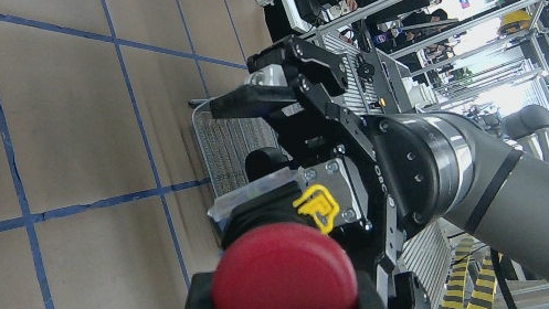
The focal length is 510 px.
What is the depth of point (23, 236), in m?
0.520
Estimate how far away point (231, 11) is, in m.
1.235
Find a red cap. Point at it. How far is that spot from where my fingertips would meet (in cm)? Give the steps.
Where the fingertips would meet: at (278, 302), depth ≈ 16.0 cm
Red cap: at (285, 287), depth ≈ 12.7 cm
Ahead = object depth - fingertip depth = 12.7 - 16.0 = -3.3 cm
Right of the fingertips ≈ -0.1 cm
Down from the fingertips ≈ -1.6 cm
Straight-line distance = sqrt(ahead^2 + right^2 + down^2) = sqrt((-3.3)^2 + (-0.1)^2 + (-1.6)^2) = 3.7 cm
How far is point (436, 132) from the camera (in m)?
0.303
